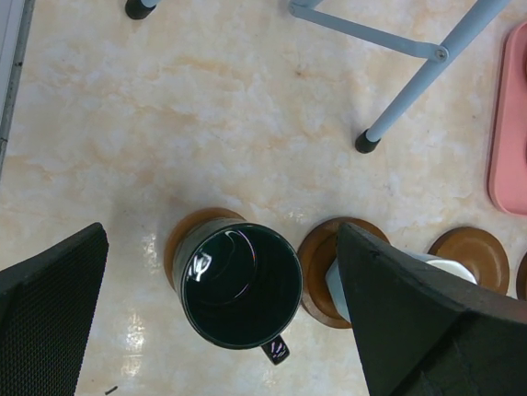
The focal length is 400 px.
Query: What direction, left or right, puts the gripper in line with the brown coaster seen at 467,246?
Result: Hmm, right.
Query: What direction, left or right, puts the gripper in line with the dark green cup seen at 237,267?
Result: Hmm, right.
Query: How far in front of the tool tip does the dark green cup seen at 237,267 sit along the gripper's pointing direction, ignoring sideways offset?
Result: Around 3.6 in forward.
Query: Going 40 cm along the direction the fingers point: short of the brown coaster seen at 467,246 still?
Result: no
